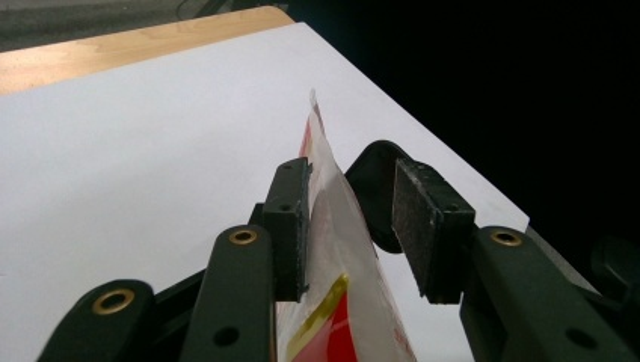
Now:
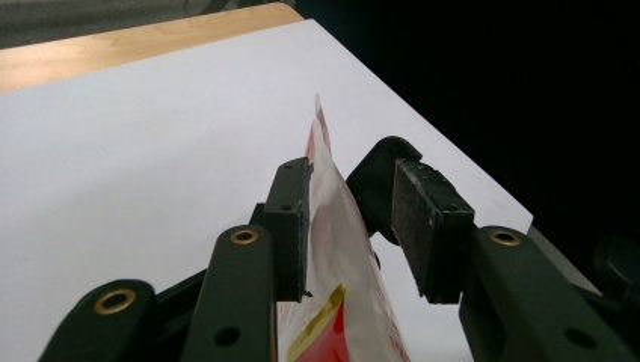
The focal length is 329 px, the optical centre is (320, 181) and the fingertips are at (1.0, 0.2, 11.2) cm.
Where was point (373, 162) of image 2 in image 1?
[363, 166]
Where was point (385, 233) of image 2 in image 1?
[377, 239]
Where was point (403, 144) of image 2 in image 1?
[394, 148]
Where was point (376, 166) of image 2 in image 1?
[366, 171]
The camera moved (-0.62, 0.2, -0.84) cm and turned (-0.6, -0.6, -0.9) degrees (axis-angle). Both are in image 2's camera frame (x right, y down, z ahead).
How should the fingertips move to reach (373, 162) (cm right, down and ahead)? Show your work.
In image 1: (363, 166)
Lens distortion: small
With the camera's turn undone = (363, 166) rotated by (0.6, 0.6, 0.9) degrees = (367, 163)
Disparity in x = 367 − 373 = -6 px, too small to triangulate
Depth by eye ≈ 24.5 cm
Right of the camera = (x − centre x) × depth / focal length = (373 − 320) × 24.5 / 329 = 3.9 cm
Down from the camera = (y − centre y) × depth / focal length = (162 − 181) × 24.5 / 329 = -1.4 cm
From the fingertips = (right, down, depth) − fingertips = (3.9, -1.4, 24.5) − (1.0, 0.2, 11.2) = (2.9, -1.6, 13.3) cm
Between the fingers? no
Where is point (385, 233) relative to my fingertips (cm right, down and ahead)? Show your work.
In image 1: (377, 239)
Lens distortion: small
With the camera's turn undone = (377, 239) rotated by (0.6, 0.6, 0.9) degrees = (380, 236)
Disparity in x = 380 − 385 = -5 px, too small to triangulate
Depth by eye ≈ 26.0 cm
Right of the camera = (x − centre x) × depth / focal length = (385 − 320) × 26.0 / 329 = 5.1 cm
Down from the camera = (y − centre y) × depth / focal length = (233 − 181) × 26.0 / 329 = 4.1 cm
From the fingertips = (right, down, depth) − fingertips = (5.1, 4.1, 26.0) − (1.0, 0.2, 11.2) = (4.1, 3.9, 14.8) cm
Between the fingers? no
